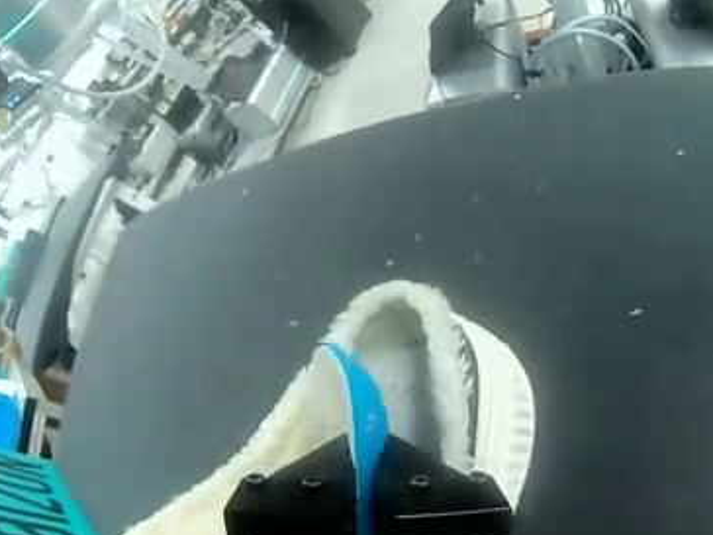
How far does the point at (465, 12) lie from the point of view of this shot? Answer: about 868 mm
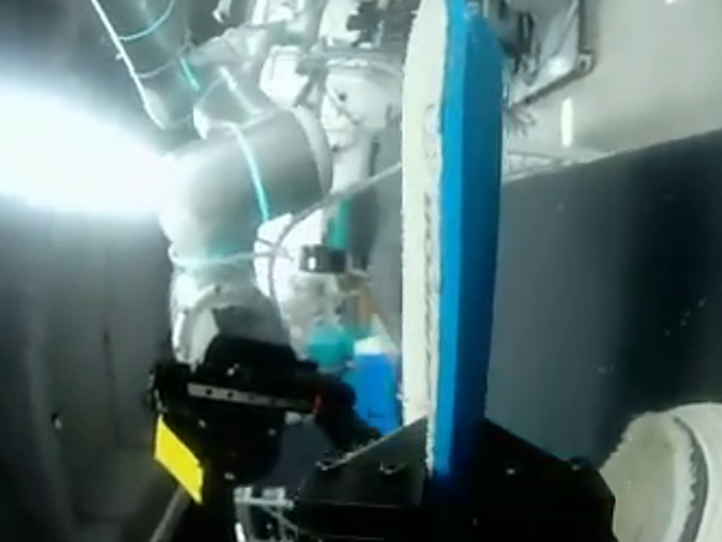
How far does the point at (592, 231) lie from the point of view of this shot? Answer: about 316 mm
